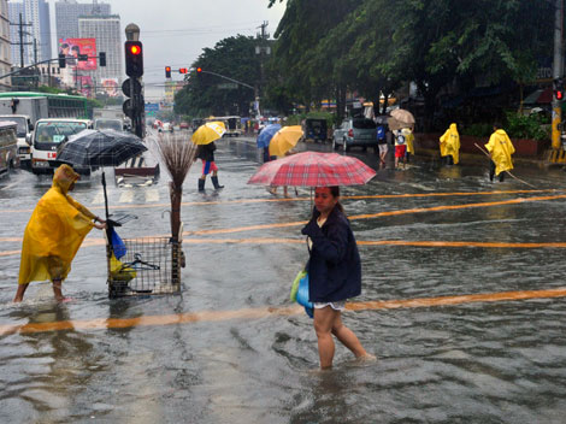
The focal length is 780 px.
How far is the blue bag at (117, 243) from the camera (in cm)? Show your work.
Opposite edges: (111, 226), (121, 258)
Physical span ≈ 35.6 cm
Span in the image = √((121 − 111)² + (258 − 226)²) = 34 px
Depth = focal length × physical span / span in the image = 780 × 35.6 / 34 = 816.7 cm
